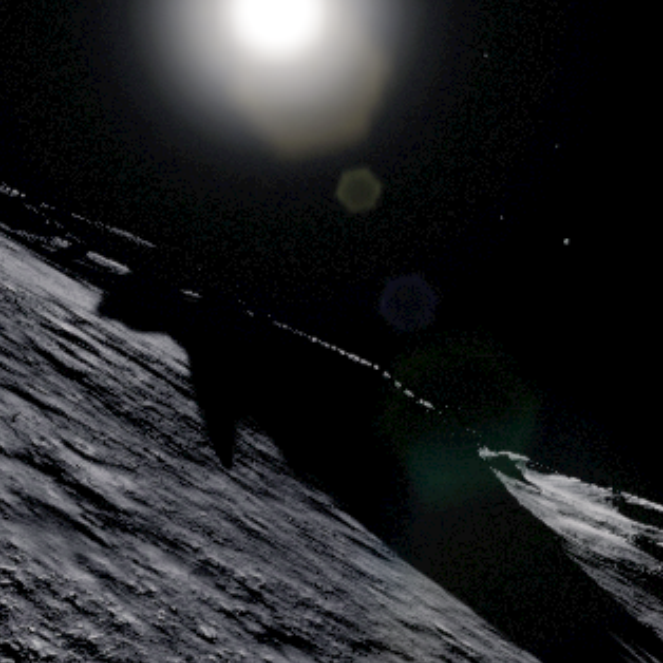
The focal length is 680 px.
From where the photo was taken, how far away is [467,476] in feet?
118

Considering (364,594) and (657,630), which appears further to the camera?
(657,630)

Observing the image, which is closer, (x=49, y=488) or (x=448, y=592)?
(x=49, y=488)

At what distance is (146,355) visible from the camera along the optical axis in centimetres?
2263

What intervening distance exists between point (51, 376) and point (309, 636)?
7.70 metres

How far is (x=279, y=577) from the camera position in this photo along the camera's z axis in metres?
11.0

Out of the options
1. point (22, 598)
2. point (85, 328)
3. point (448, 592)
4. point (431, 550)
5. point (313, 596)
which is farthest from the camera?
point (85, 328)

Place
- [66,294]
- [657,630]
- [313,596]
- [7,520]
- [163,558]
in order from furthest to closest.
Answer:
[657,630], [66,294], [313,596], [163,558], [7,520]

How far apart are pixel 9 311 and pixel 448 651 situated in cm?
1281

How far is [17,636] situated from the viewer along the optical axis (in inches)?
248

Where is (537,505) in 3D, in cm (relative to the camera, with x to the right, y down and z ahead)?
(1704, 1389, 5652)

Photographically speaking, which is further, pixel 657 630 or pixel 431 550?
pixel 657 630

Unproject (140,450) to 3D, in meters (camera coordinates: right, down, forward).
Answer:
(-3.40, 2.06, 12.98)

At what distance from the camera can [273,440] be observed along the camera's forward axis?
69.7 feet

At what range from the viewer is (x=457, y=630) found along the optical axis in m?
13.6

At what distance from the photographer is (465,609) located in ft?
50.5

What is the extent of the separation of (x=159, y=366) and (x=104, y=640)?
615 inches

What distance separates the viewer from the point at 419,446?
34.5m

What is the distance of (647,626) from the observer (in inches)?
1140

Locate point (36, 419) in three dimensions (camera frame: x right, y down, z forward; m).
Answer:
(-4.66, 1.31, 11.51)

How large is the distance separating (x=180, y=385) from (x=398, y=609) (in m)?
10.6

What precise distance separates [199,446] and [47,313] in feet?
24.5

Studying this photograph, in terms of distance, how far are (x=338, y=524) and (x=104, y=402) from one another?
5854 mm
